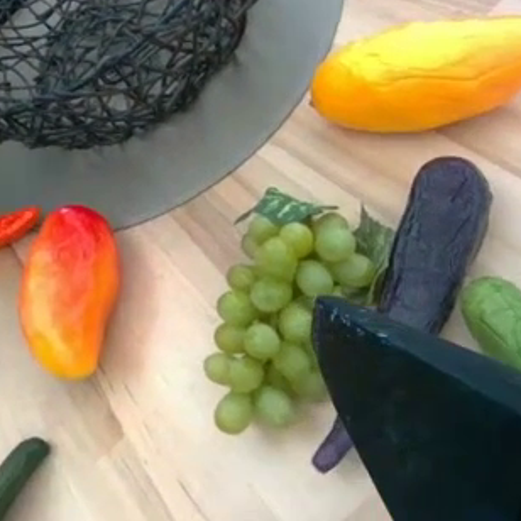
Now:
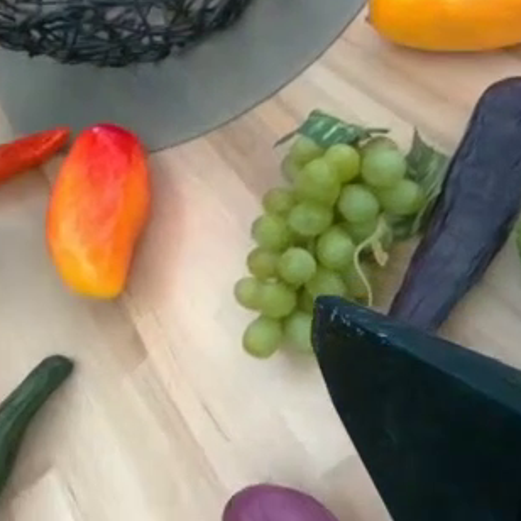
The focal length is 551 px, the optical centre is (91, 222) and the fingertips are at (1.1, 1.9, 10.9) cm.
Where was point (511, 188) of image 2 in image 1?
[451, 260]
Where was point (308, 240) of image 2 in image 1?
[271, 315]
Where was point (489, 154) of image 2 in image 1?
[429, 229]
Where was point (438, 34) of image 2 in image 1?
[375, 117]
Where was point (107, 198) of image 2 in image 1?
[77, 278]
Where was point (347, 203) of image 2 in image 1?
[304, 279]
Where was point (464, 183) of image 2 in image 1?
[409, 256]
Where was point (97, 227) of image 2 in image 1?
[68, 307]
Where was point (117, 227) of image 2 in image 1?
[88, 306]
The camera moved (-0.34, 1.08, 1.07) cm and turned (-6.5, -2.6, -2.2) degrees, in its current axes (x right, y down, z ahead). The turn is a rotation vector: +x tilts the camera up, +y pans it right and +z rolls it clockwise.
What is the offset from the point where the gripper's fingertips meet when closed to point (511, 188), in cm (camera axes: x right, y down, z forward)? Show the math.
Match in image 1: (451, 260)
Lens distortion: small
Without the rotation = (451, 260) rotated by (6.5, 2.6, 2.2) degrees = (486, 212)
Disparity in x = 486 - 511 = -25 px
Pixels from centre = 486 - 91 = 395 px
Depth = (focal length · move right - pixels from centre · move ahead) / disparity = (551 · (-0.34) - 395 · 1.07) / (-25) = (-187.34 - 422.65) / (-25) = -609.99 / (-25) = 24.4 cm
Right of the camera ≈ 18.9 cm
Down from the camera ≈ -1.5 cm
Offset = (right, down, depth) - fingertips = (18.9, -1.5, 24.4) - (1.1, 1.9, 10.9) = (17.8, -3.4, 13.5) cm
Would closing now pinch that exact spot? no
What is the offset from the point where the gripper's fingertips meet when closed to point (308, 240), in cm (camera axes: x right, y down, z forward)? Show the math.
Match in image 1: (271, 315)
Lens distortion: small
Without the rotation = (271, 315) rotated by (6.5, 2.6, 2.2) degrees = (294, 260)
Disparity in y = 260 - 240 = 20 px
Pixels from centre = 260 - 222 = 38 px
Depth = (focal length · move down - pixels from centre · move ahead) / disparity = (551 · 1.08 - 38 · 1.07) / 20 = (595.08 - 40.66) / 20 = 554.42 / 20 = 27.7 cm
Right of the camera = (x - centre x) · depth / focal length = (308 - 91) · 27.7 / 551 = 10.9 cm
Down from the camera = (y - centre y) · depth / focal length = (240 - 222) · 27.7 / 551 = 0.9 cm
Offset = (right, down, depth) - fingertips = (10.9, 0.9, 27.7) - (1.1, 1.9, 10.9) = (9.8, -1.0, 16.8) cm
Would closing now pinch that exact spot? no
